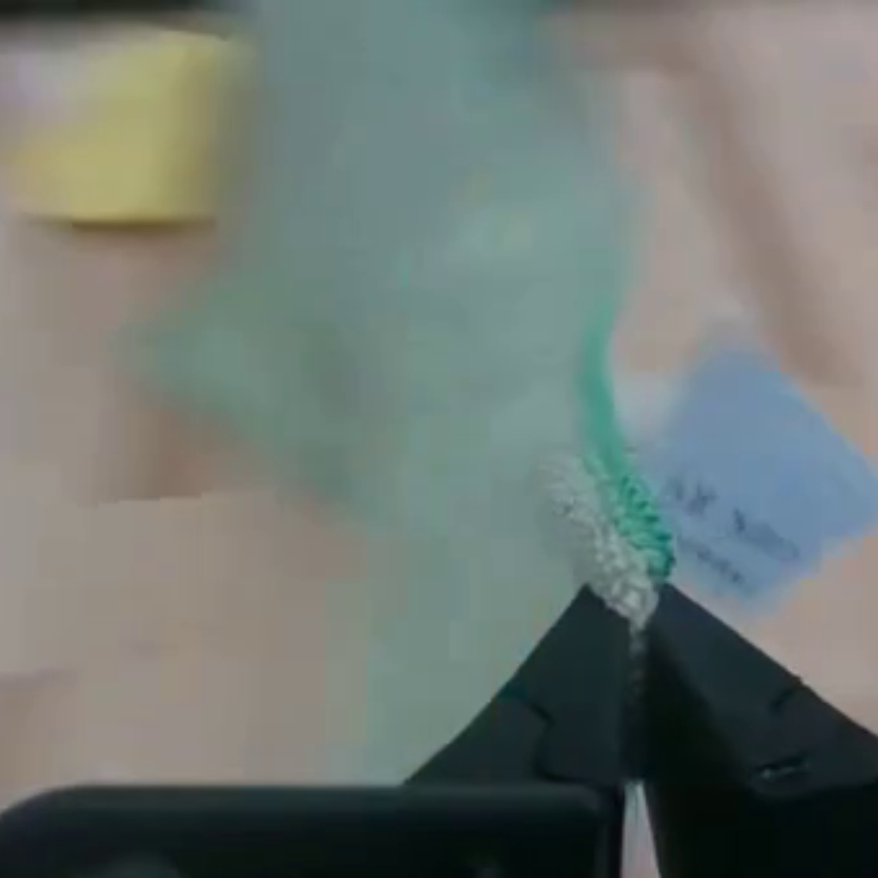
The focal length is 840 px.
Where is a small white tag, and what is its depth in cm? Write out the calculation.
Pixel: (770, 489)
Opposite edges: (668, 416), (814, 566)
Span in pixels = √((814 − 668)² + (566 − 416)²) = 209 px
Actual span ≈ 9.3 cm
Depth = focal length × actual span ÷ span in pixels = 840 × 9.3 ÷ 209 = 37.4 cm
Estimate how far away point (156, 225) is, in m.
0.456
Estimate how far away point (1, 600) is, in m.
0.336
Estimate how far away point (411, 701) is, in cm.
31.5
